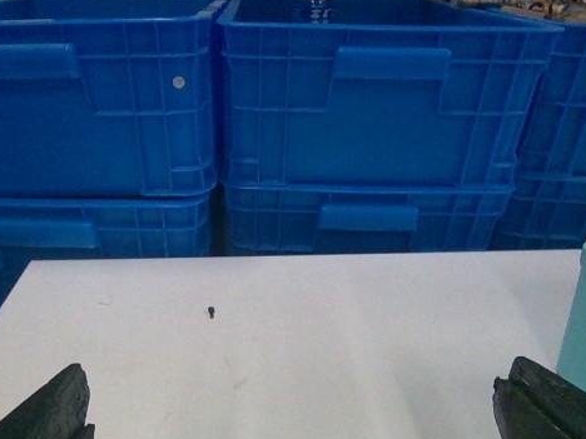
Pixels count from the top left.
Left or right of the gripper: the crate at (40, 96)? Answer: Left
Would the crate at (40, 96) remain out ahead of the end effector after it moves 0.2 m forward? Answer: Yes
